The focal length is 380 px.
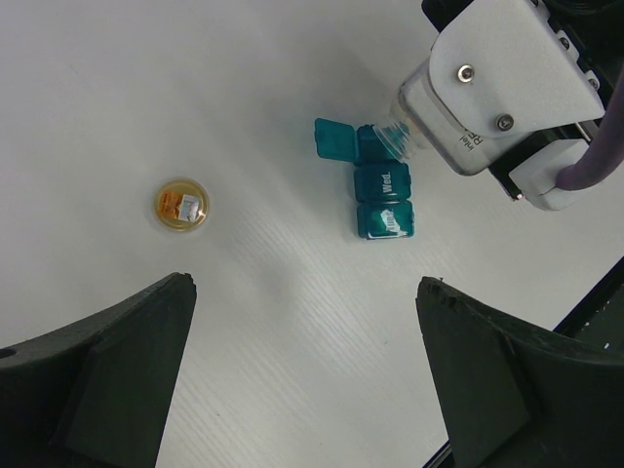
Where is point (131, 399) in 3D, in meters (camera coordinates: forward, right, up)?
(0.096, -0.046, -0.041)

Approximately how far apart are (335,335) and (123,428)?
219mm

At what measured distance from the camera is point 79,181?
265 mm

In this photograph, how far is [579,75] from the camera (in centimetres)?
11.1

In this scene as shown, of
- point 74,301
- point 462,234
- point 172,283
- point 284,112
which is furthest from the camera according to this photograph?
point 462,234

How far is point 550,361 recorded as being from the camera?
6.8 centimetres

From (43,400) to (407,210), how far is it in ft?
0.86

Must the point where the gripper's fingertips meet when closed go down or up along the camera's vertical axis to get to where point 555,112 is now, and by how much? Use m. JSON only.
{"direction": "up", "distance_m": 0.056}

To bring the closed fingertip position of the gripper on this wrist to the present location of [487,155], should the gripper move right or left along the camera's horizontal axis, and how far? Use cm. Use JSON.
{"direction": "right", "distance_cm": 6.0}

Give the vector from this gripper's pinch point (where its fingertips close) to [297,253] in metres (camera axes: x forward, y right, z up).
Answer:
(0.146, -0.008, 0.005)

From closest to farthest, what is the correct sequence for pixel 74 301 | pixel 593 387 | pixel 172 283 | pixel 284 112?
pixel 593 387 → pixel 172 283 → pixel 74 301 → pixel 284 112

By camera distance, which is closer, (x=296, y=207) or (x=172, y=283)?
(x=172, y=283)

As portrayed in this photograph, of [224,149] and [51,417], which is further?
[224,149]

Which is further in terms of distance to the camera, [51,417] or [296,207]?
[296,207]

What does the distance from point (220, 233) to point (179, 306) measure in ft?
0.51

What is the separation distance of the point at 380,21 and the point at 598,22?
0.21 m

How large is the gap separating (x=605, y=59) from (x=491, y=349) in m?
0.13

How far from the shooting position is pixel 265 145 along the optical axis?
29.4 cm

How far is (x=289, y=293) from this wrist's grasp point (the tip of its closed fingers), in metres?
0.15

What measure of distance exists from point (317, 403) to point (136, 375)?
0.22 m

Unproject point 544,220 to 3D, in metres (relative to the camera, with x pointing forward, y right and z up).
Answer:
(0.344, 0.210, 0.014)

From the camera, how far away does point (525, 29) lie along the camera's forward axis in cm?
10.9

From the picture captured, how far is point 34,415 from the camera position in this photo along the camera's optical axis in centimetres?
6.3

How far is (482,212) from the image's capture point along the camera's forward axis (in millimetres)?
332

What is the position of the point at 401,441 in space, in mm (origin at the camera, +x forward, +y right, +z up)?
(307, 71, -166)

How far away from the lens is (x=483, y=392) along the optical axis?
0.308 feet

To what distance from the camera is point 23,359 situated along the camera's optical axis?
6.6cm
